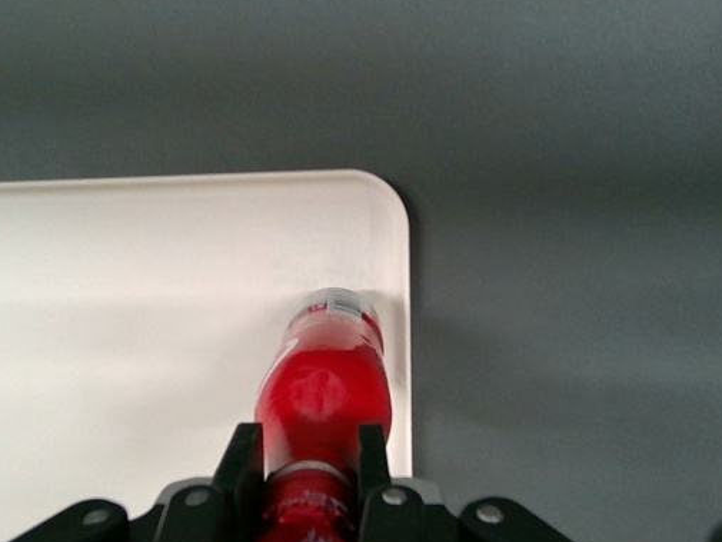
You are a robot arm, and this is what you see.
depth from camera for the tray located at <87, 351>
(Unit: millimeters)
351 mm, roughly.
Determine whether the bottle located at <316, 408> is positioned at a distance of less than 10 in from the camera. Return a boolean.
True
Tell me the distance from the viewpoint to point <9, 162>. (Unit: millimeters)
That's 347 mm.
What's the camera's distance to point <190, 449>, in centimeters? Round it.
It's roughly 35 cm from the lens.
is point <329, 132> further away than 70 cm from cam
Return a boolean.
False
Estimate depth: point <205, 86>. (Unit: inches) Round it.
I'd estimate 13 in.
